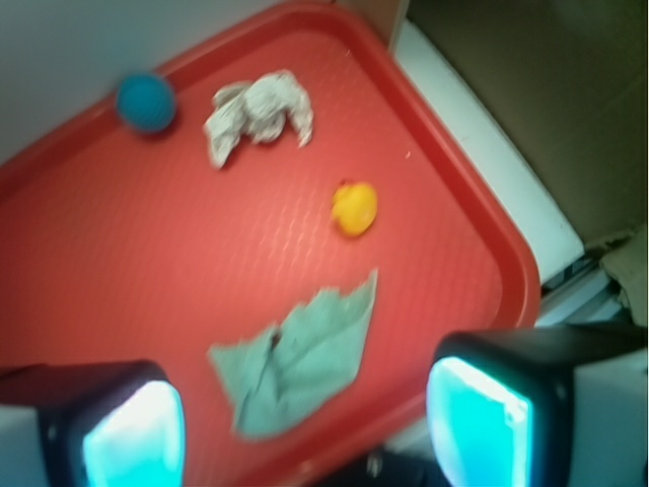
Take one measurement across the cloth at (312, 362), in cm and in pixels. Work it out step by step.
Real size ≈ 5.6 cm
Edge pixels: (288, 315), (330, 397)
Size in pixels = √((330 - 288)² + (397 - 315)²) = 92 px
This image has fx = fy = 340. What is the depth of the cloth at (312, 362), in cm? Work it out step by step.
Depth = focal length × real size / size in pixels = 340 × 5.6 / 92 = 20.7 cm
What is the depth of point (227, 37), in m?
0.246
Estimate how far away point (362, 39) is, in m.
0.240
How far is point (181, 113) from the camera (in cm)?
25.0
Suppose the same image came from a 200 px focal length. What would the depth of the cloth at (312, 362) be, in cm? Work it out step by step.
Depth = focal length × real size / size in pixels = 200 × 5.6 / 92 = 12.2 cm
